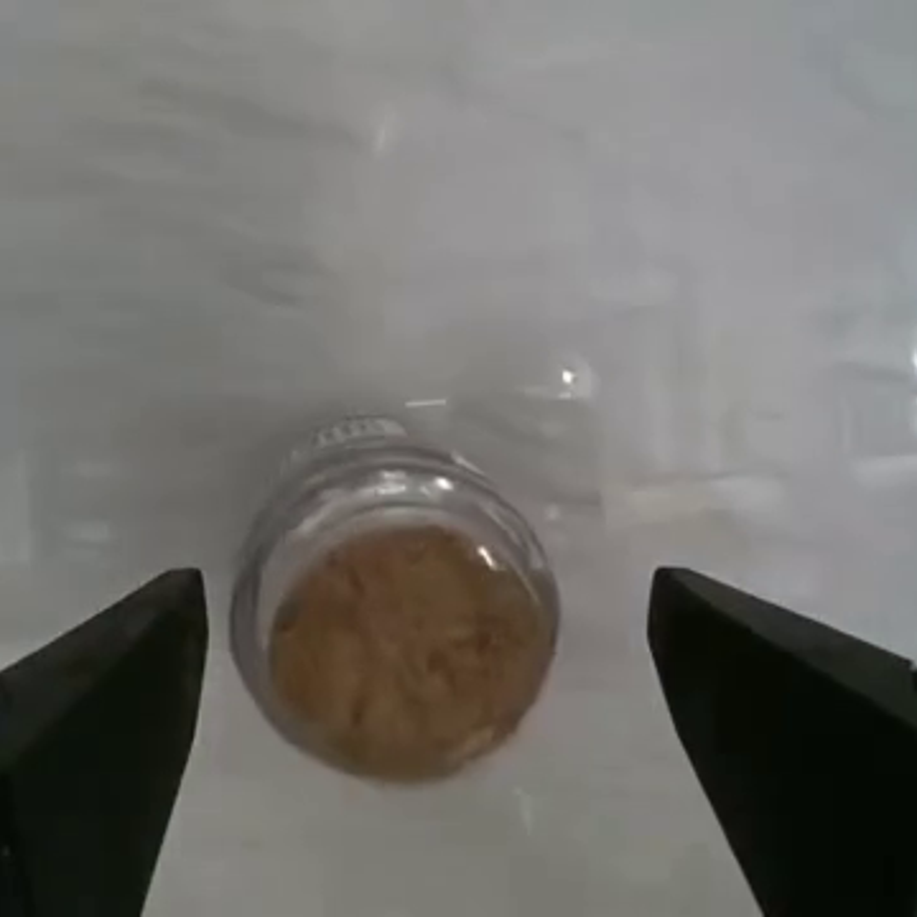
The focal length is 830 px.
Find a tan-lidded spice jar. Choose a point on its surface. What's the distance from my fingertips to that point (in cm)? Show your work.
Where the fingertips would meet: pixel (439, 604), depth ≈ 10.9 cm
Tan-lidded spice jar: pixel (398, 597), depth ≈ 9.0 cm
Ahead = object depth − fingertip depth = 9.0 − 10.9 = -1.9 cm
Right of the fingertips ≈ -0.6 cm
Down from the fingertips ≈ -0.4 cm
Distance = √(ahead² + right² + down²) = √((-1.9)² + (-0.6)² + (-0.4)²) = 2.0 cm
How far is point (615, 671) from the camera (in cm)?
16.1
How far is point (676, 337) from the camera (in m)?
0.153
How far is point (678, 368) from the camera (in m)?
0.153
